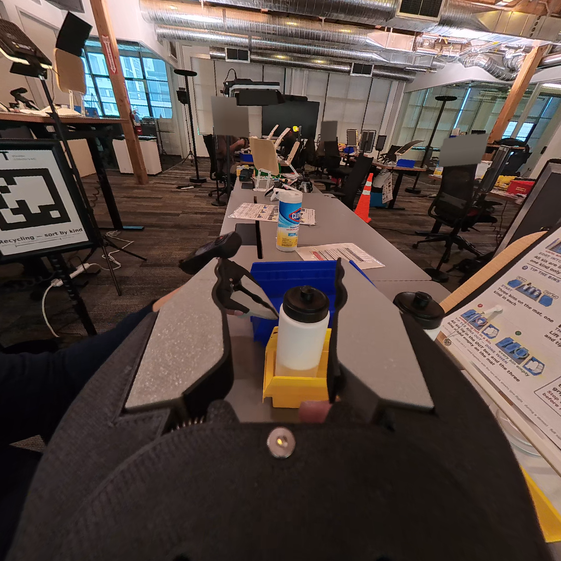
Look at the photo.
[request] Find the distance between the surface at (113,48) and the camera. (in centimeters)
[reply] 372
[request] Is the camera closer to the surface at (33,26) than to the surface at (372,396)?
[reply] No
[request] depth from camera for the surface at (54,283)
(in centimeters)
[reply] 163
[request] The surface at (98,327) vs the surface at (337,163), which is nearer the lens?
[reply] surface at (98,327)
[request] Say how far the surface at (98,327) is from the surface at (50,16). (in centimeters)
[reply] 615
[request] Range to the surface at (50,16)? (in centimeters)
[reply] 407
